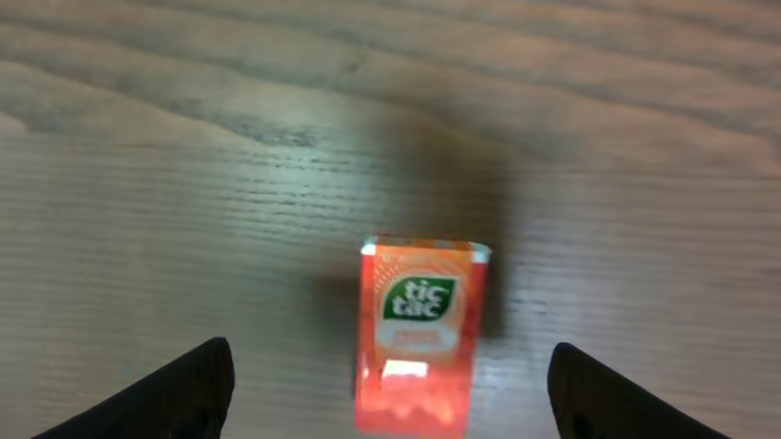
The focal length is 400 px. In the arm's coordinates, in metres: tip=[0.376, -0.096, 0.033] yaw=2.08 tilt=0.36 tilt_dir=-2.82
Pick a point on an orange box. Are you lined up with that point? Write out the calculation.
Orange box: pixel (421, 335)
Going straight down, the gripper lands at: (382, 326)
Gap right in the image ≈ 0.012 m
Gap up in the image ≈ -0.002 m
Image right, in the arm's axes = (cos(yaw), sin(yaw)) = (cos(2.08), sin(2.08)) = (-0.487, 0.873)
Image up, in the arm's axes = (-sin(yaw), cos(yaw)) = (-0.873, -0.487)
Move = gap right × image right + gap up × image up = 0.012 × (-0.487, 0.873) + (-0.002) × (-0.873, -0.487) = (-0.004, 0.011) m
New position = tip + move = (0.376, -0.096) + (-0.004, 0.011) = (0.372, -0.085) m
Length of the move = √((-0.004)² + 0.011²) = 0.012 m
Lined up (within 0.02 m)? 0.012 < 0.02, so yes
